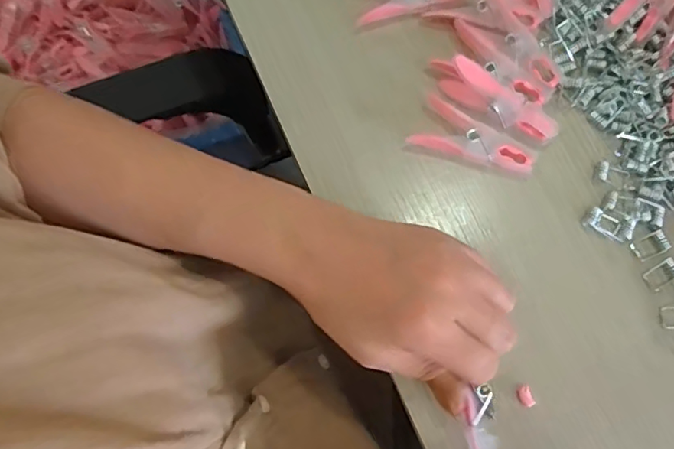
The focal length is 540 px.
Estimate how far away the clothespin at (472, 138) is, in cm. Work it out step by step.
Endpoints: (429, 107), (535, 158)
Physical size ≈ 7.4 cm
Size in pixels = sqrt((535 - 429)^2 + (158 - 107)^2) = 118 px
Distance = focal length * physical size / size in pixels = 540 * 7.4 / 118 = 33.9 cm
